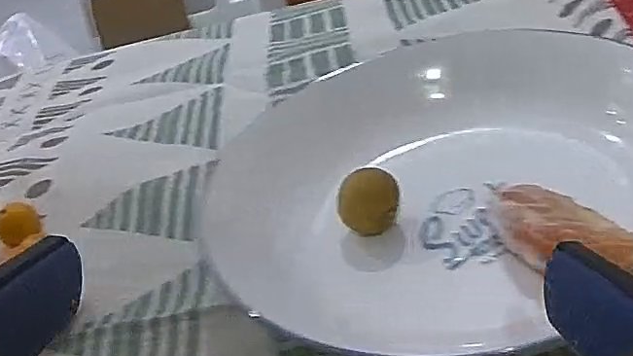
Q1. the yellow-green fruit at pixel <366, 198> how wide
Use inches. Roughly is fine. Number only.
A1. 1

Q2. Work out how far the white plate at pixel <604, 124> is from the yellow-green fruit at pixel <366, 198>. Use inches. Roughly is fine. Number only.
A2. 4

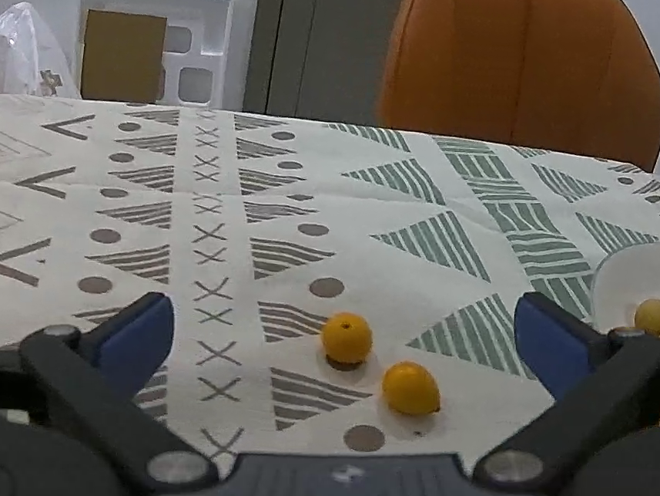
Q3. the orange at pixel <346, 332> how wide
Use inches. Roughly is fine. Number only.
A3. 1

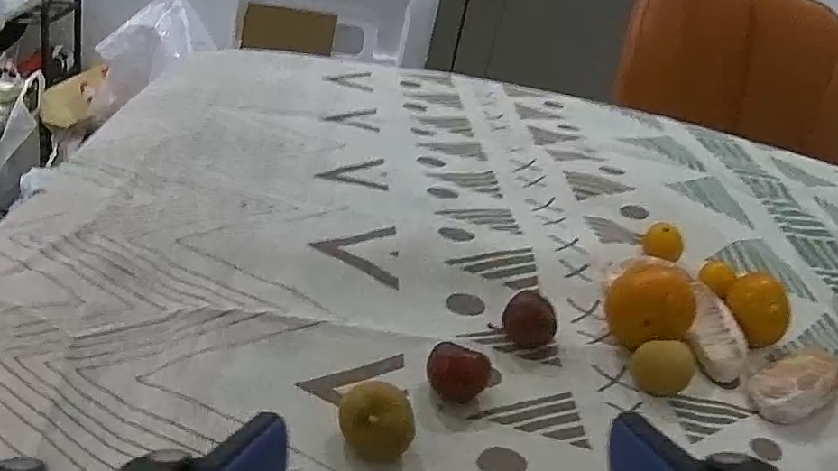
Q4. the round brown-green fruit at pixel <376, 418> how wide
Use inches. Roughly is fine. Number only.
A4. 1

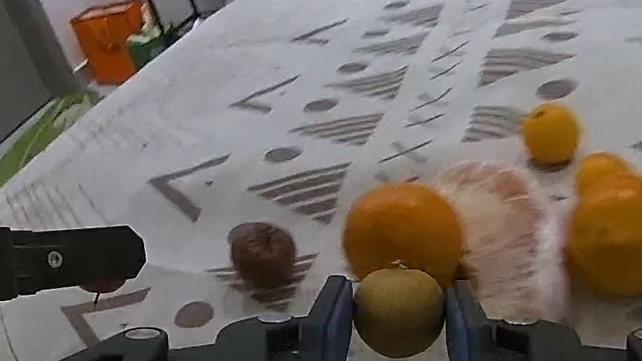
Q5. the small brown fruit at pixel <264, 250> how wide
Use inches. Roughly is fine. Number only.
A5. 1

